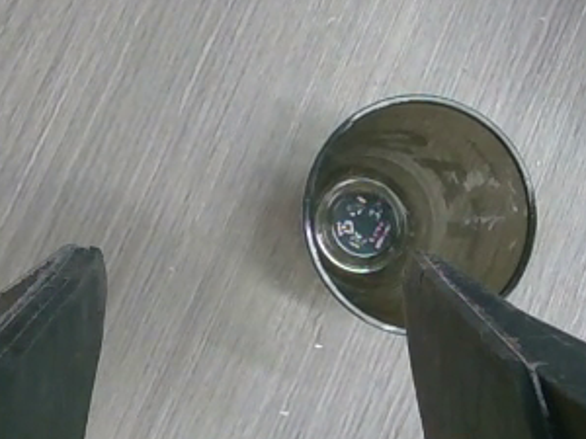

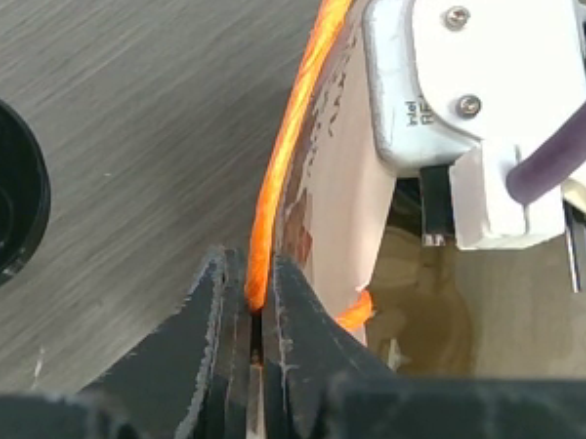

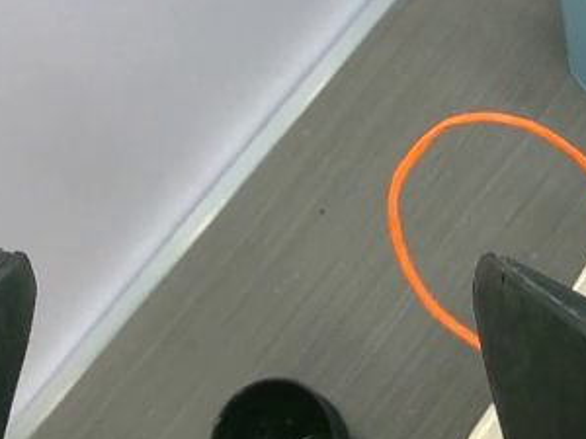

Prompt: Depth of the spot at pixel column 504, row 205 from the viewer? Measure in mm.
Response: Its depth is about 637 mm.

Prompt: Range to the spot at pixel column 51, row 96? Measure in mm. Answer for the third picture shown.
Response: Close to 592 mm.

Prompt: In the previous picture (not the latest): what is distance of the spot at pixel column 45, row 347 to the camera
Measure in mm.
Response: Maybe 415 mm.

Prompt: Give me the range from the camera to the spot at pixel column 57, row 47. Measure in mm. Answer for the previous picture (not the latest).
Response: 438 mm.

